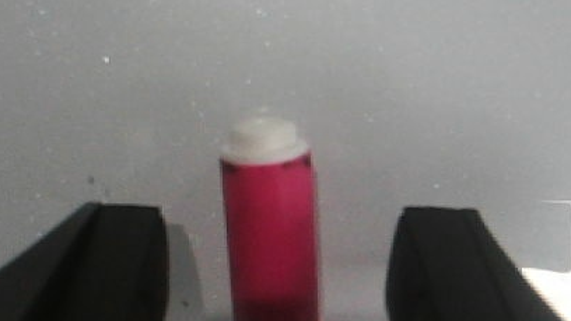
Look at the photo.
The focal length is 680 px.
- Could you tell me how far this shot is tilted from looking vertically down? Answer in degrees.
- 11 degrees
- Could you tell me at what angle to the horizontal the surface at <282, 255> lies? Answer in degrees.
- 14 degrees
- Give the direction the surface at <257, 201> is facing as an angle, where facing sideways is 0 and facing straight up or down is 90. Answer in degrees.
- 73 degrees
